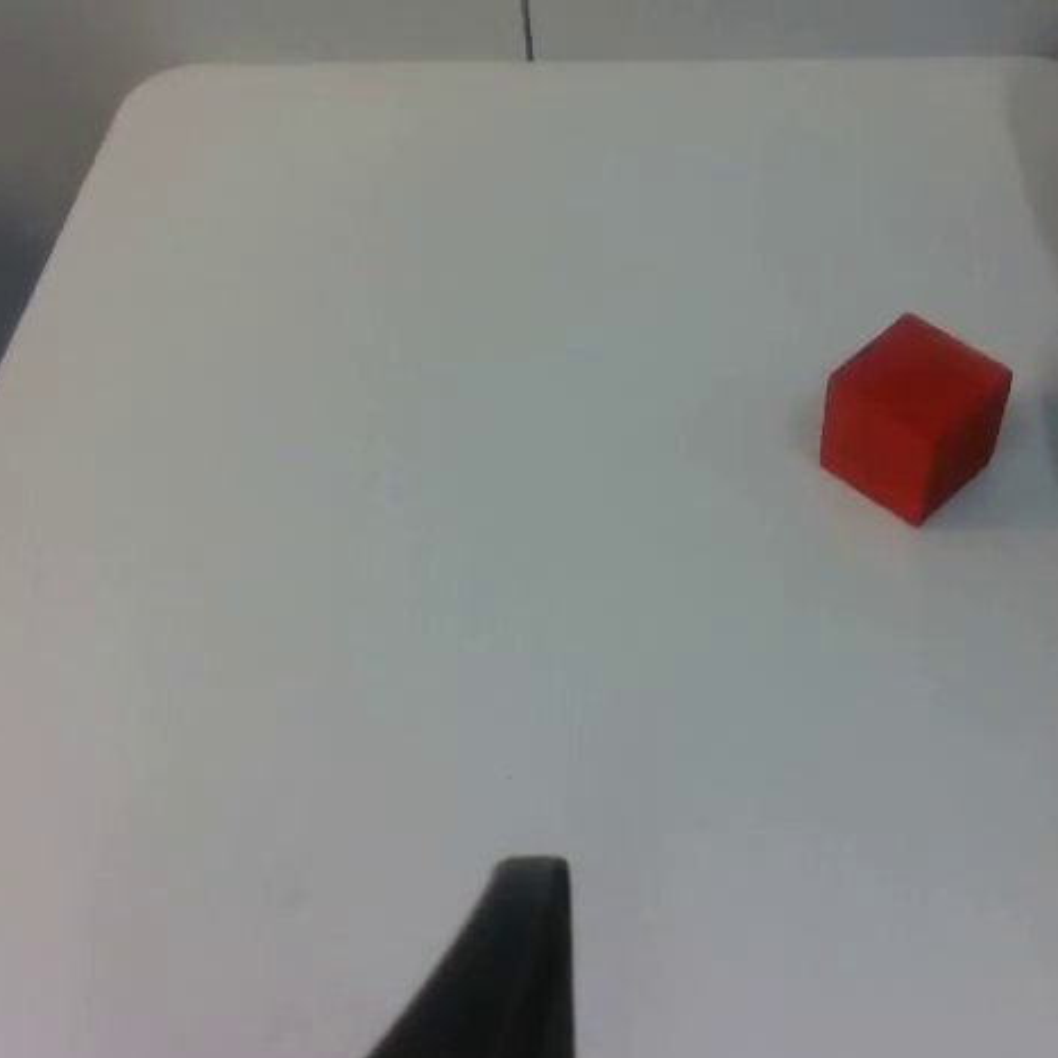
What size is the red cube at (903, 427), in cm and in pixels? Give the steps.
True size ≈ 6.8 cm
Edges: (862, 495), (958, 341)
Size in pixels = √((958 − 862)² + (495 − 341)²) = 181 px
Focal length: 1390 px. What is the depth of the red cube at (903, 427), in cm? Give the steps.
Depth = focal length × true size / size in pixels = 1390 × 6.8 / 181 = 52.2 cm
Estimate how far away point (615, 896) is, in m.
0.448
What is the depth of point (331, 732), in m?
0.491
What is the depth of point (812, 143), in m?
0.691
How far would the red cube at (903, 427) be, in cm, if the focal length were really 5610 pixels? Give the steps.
Depth = focal length × true size / size in pixels = 5610 × 6.8 / 181 = 210.8 cm
